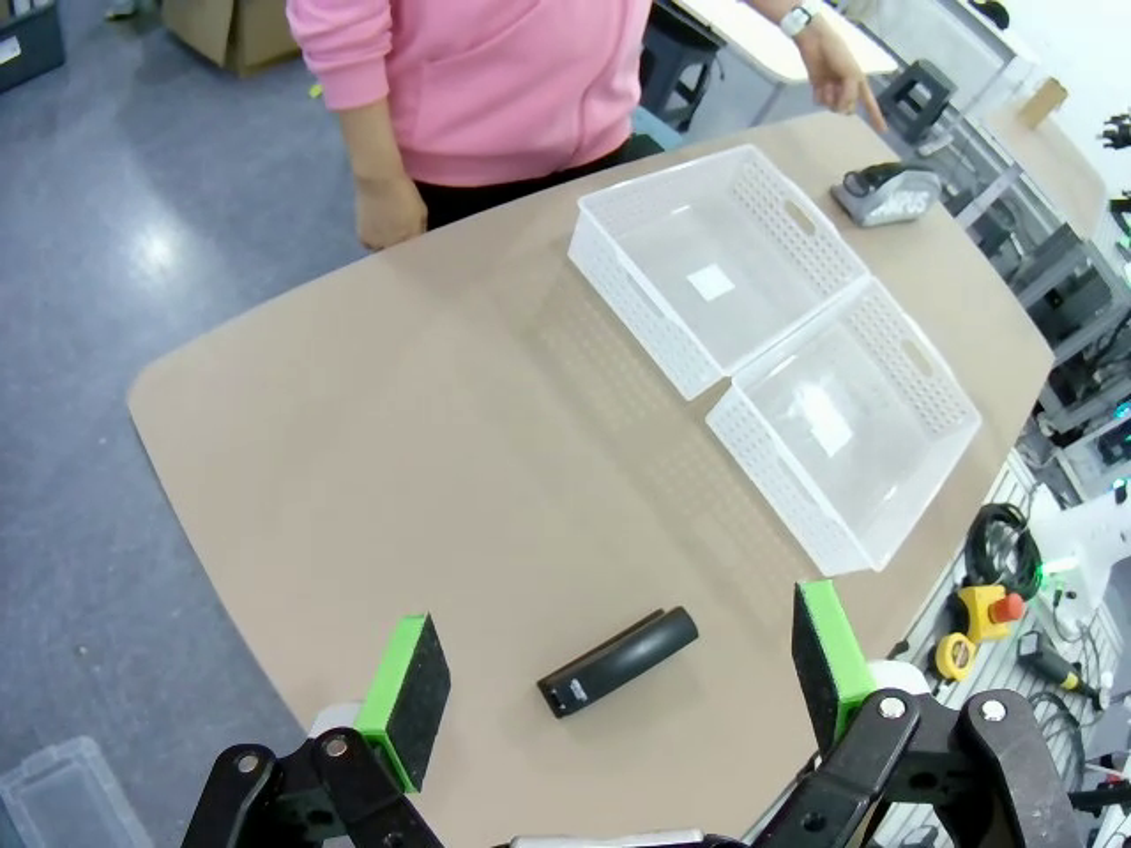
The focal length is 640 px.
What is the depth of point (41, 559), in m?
1.06
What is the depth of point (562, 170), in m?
0.79
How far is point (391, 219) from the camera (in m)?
0.66
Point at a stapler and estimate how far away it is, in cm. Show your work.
Location: (617, 659)
Edge pixels: (548, 702), (690, 616)
Apparent size = √((690 - 548)² + (702 - 616)²) = 166 px
Actual size ≈ 12.1 cm
Distance = focal length × actual size / apparent size = 640 × 12.1 / 166 = 46.7 cm
